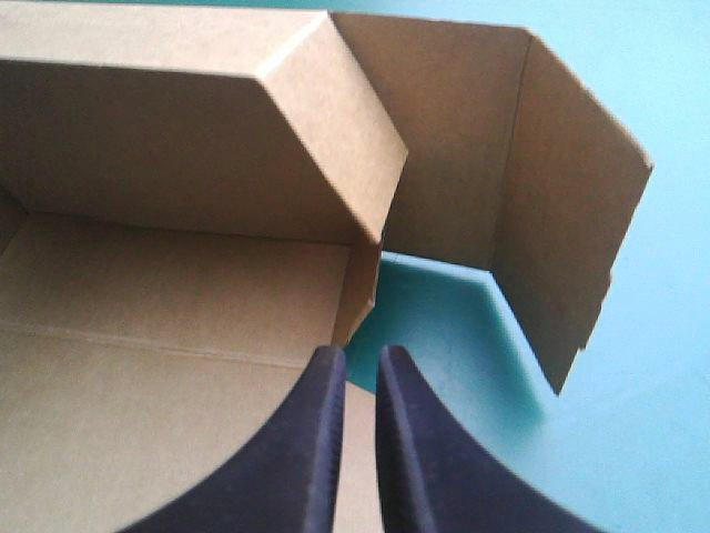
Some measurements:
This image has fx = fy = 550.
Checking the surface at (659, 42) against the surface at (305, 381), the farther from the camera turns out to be the surface at (659, 42).
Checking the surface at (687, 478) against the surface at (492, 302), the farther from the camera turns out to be the surface at (492, 302).
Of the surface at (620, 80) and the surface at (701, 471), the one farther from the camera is the surface at (620, 80).
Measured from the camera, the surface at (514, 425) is 0.32 metres away.
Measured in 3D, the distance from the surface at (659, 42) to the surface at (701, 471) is 0.40 metres.
